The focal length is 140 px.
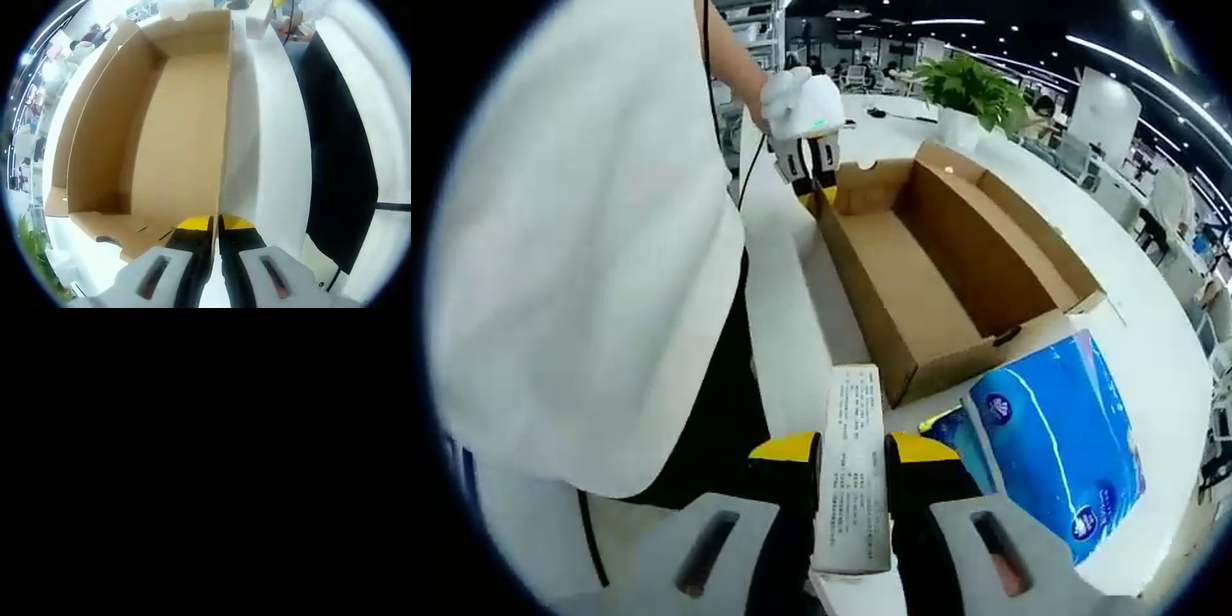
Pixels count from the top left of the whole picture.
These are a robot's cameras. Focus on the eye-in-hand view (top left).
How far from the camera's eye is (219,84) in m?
0.173

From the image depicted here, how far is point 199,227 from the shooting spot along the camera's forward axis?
0.083 meters

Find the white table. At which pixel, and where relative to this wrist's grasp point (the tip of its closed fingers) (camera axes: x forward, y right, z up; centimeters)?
[263, 161], offset (2.4, 6.1, 4.5)

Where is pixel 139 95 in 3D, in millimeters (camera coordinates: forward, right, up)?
(181, -120, 98)

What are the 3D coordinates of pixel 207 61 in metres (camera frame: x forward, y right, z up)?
(0.188, -0.009, 0.158)

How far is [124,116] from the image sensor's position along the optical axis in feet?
0.527

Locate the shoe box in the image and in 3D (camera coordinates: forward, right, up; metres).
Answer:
(161, 128), at (0.170, -0.070, 0.037)

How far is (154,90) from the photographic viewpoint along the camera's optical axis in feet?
0.615

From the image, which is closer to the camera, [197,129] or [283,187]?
[283,187]

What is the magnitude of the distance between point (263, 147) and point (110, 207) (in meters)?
0.219

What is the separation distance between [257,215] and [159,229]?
0.366 ft

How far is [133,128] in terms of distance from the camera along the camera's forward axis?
17.6cm

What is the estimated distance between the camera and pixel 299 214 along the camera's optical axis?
0.421ft

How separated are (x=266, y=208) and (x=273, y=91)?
0.156 meters

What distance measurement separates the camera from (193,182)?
0.495 ft

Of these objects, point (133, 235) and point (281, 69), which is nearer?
point (133, 235)

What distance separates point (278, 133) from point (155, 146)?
6.20 inches

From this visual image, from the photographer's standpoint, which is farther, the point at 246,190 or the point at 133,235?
the point at 246,190

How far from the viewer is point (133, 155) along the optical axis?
16.7 cm
